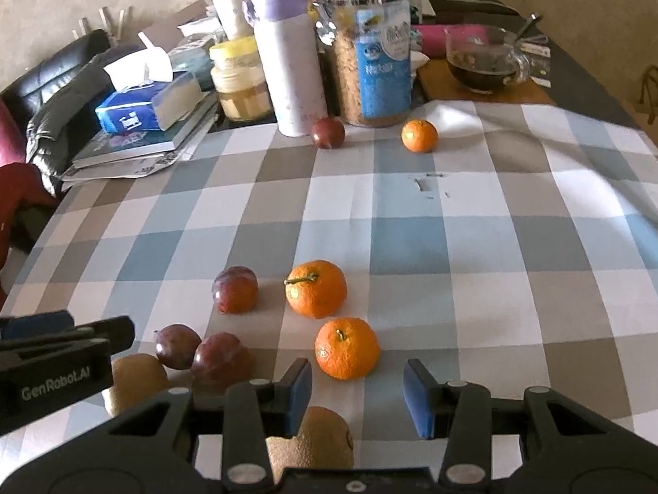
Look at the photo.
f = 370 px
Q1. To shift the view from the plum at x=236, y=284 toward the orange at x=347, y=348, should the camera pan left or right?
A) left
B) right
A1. B

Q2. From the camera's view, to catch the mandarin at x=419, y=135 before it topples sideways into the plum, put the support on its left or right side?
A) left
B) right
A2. A

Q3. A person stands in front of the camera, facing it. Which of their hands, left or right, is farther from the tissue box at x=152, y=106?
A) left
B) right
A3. A

